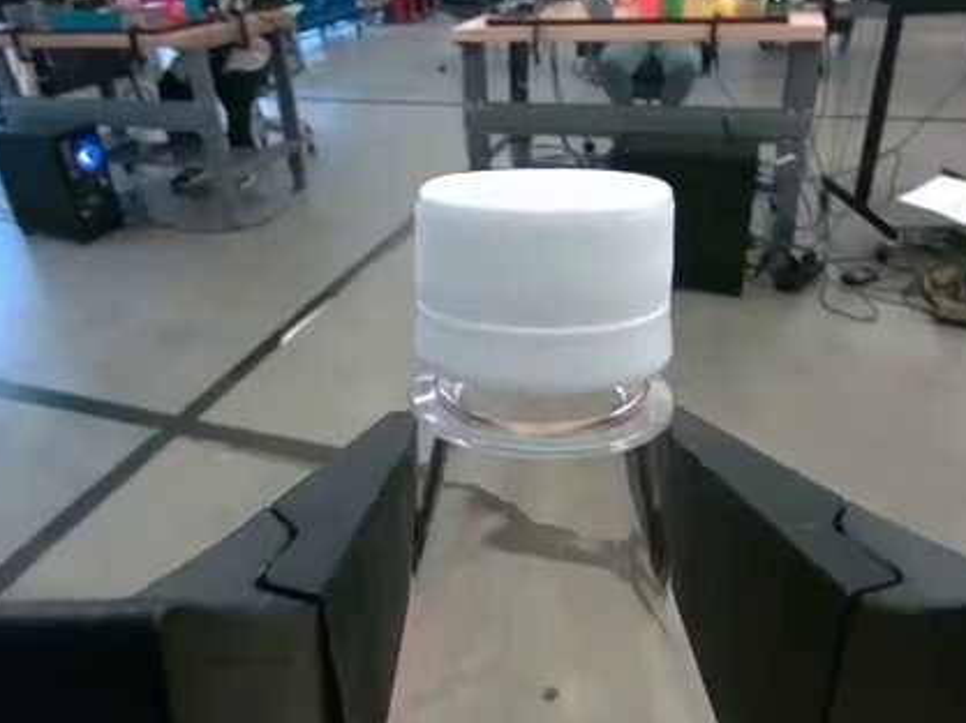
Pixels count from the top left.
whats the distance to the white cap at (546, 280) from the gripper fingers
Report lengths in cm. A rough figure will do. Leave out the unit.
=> 3
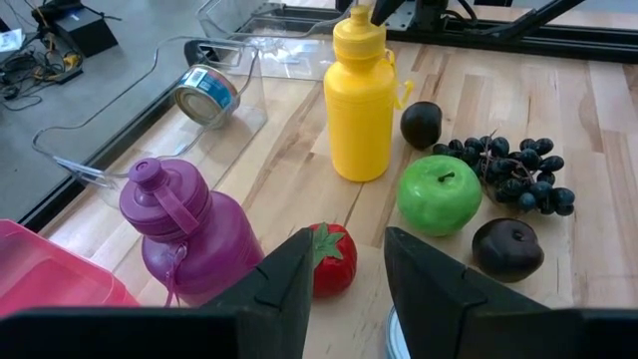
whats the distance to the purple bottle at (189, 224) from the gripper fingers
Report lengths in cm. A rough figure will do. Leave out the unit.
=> 10
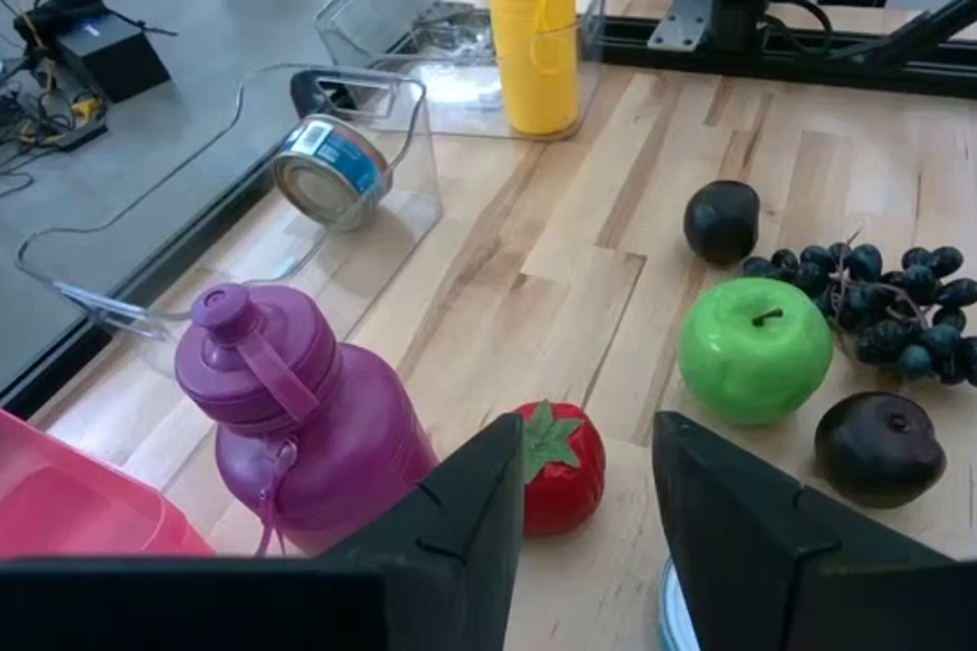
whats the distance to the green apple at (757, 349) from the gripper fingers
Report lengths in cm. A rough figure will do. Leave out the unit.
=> 21
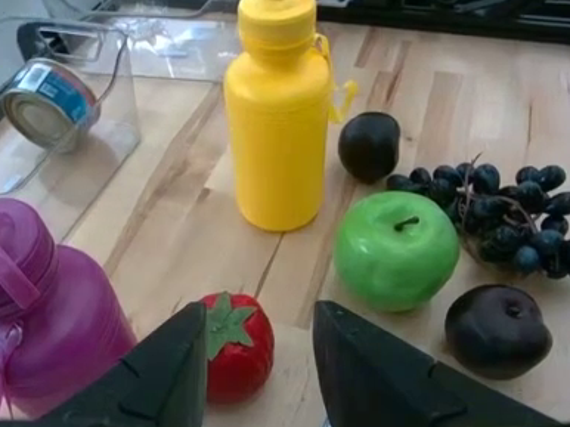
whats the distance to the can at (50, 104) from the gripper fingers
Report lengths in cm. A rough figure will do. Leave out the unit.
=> 39
